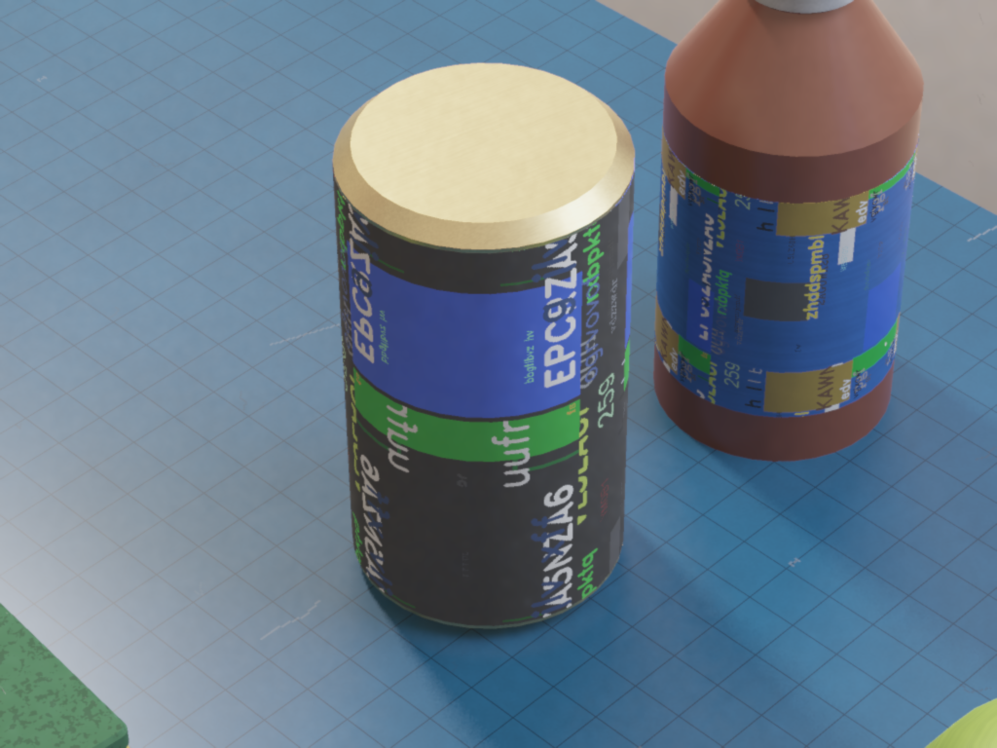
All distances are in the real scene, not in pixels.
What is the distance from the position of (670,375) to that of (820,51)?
0.11 metres

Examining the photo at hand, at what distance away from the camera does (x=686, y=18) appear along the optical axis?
110.7 cm

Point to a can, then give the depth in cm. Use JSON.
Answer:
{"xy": [485, 340], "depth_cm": 63.9}

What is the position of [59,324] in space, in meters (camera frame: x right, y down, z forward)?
(-0.117, -0.013, 0.789)

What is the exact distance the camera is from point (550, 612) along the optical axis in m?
0.70

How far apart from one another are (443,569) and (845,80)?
0.15 meters

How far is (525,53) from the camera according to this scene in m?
0.88

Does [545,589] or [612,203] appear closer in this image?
[612,203]

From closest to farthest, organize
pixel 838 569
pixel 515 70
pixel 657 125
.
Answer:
pixel 515 70 < pixel 838 569 < pixel 657 125

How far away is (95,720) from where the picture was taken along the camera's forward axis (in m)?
0.64

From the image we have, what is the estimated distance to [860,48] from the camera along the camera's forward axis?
2.247 ft

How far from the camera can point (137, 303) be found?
0.80 m

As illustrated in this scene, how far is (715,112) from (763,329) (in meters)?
0.06

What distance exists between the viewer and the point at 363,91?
34.17 inches

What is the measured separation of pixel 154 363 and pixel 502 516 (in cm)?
14.2

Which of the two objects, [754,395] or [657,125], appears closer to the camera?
[754,395]

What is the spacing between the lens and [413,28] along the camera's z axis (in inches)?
35.12

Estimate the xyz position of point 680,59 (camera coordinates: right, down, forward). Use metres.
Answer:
(0.043, -0.075, 0.704)
